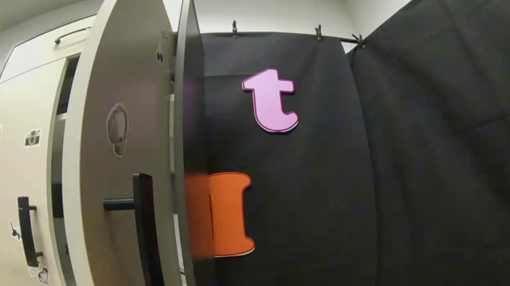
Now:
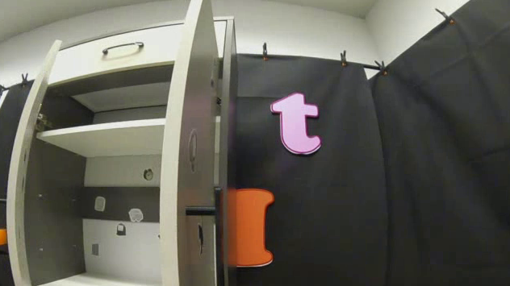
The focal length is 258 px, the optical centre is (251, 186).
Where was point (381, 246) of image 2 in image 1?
[370, 228]
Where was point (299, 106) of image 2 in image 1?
[273, 82]
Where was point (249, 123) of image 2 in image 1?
[220, 103]
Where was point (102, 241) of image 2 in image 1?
hidden
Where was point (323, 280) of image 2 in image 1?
[311, 268]
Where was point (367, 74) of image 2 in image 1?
[345, 48]
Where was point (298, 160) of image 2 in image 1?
[275, 139]
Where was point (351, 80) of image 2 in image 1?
[328, 54]
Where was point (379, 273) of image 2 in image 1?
[370, 256]
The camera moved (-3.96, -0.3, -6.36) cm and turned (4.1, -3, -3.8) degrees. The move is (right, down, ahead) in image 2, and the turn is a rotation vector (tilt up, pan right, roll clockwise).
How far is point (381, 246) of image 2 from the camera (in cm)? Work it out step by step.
Same point in image 1: (370, 228)
Lens distortion: too large to triangulate
Estimated depth ≈ 92.3 cm
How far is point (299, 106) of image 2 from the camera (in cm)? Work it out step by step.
Same point in image 1: (273, 82)
Lens distortion: too large to triangulate
Estimated depth ≈ 106.6 cm
